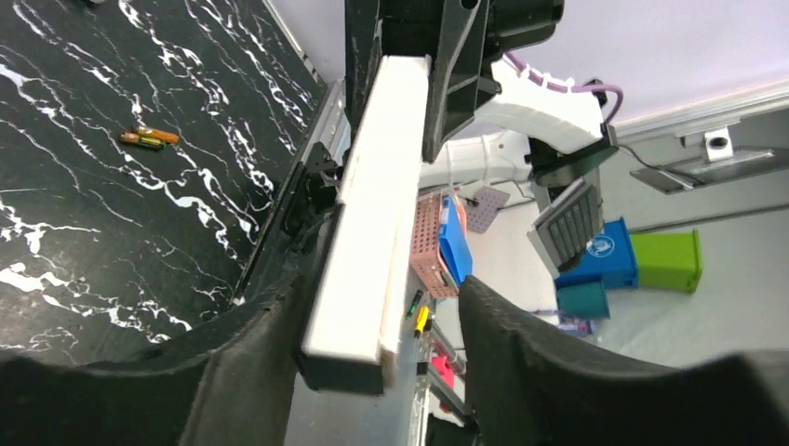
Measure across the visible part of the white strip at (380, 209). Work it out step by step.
Physical span ≈ 2.3 cm
Edges: (339, 200), (413, 217)
Apparent span = √((413 − 339)² + (217 − 200)²) = 76 px
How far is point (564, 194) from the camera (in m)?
0.805
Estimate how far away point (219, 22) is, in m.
0.536
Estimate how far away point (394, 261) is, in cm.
10.9
